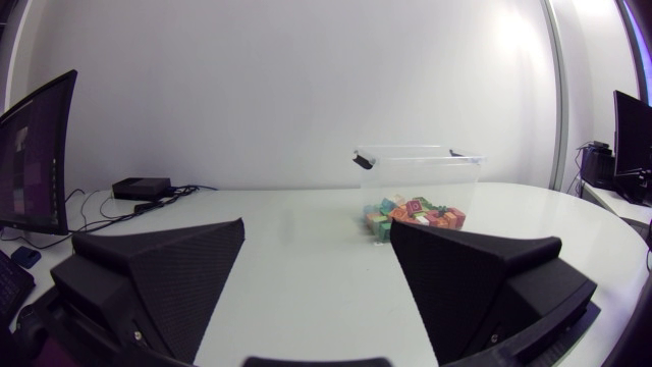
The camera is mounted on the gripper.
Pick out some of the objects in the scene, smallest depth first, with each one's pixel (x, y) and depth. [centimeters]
1. clear plastic bin: [431, 186], 41.6 cm
2. colorful toy block: [415, 206], 42.9 cm
3. colorful toy block: [399, 213], 43.0 cm
4. colorful toy block: [384, 228], 43.6 cm
5. colorful toy block: [451, 219], 45.0 cm
6. black power adapter box: [140, 189], 63.5 cm

